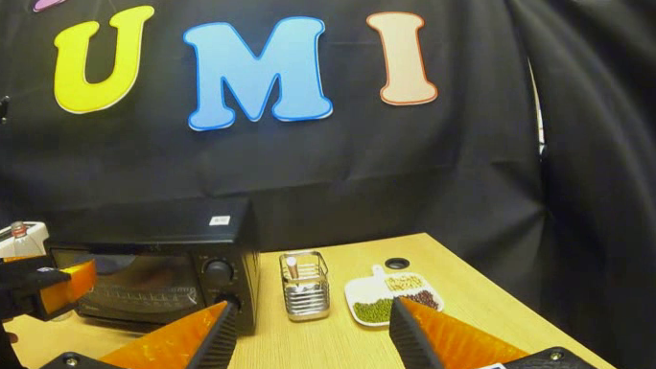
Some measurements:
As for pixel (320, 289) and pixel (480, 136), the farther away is pixel (480, 136).
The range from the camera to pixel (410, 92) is 726 mm.
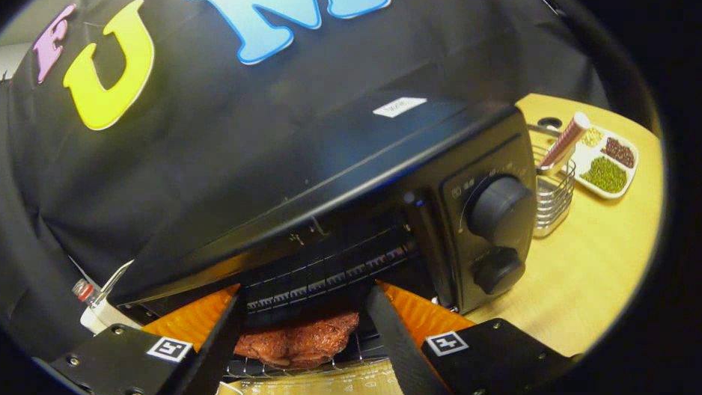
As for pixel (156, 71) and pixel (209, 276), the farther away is pixel (156, 71).
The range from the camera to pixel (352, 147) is 140 mm.
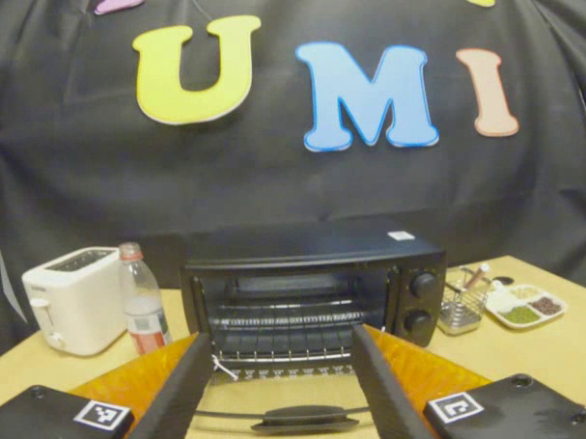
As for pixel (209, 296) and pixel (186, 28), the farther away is pixel (186, 28).
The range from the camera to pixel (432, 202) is 730 mm.
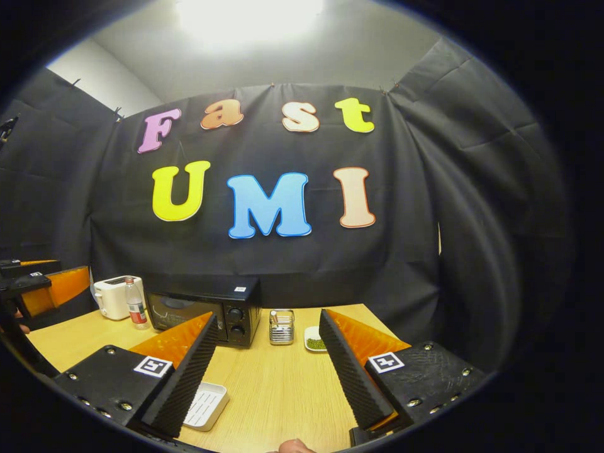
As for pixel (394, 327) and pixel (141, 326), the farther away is pixel (394, 327).
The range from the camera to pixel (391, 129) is 905 mm.
